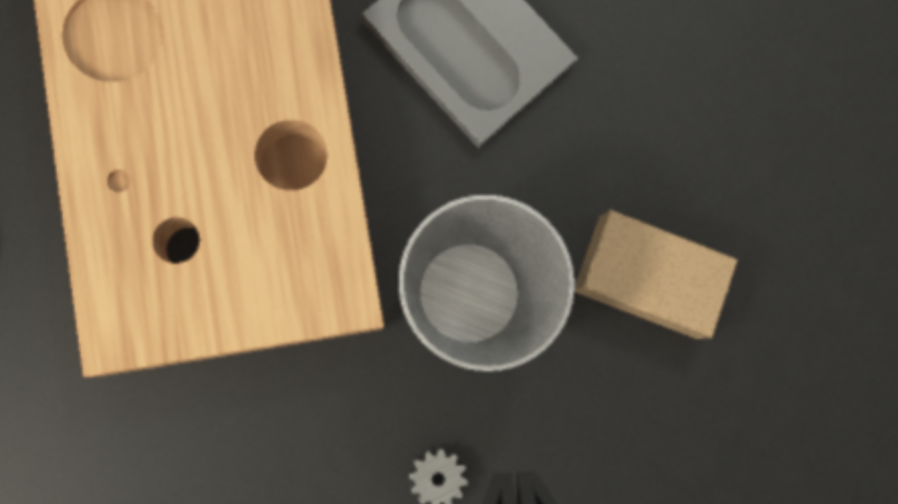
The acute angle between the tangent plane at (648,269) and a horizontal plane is 0 deg.
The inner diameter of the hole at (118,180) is 1 cm.
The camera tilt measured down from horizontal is 81 deg.
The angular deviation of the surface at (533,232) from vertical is 8 deg.
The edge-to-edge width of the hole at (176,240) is 2 cm.
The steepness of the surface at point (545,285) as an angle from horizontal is 79 deg.
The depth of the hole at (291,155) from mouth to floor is 3 cm.
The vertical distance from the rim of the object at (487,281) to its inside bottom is 6 cm.
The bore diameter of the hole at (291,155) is 3 cm.
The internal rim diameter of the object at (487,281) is 7 cm.
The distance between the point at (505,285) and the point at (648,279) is 6 cm.
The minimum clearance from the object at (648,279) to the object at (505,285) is 2 cm.
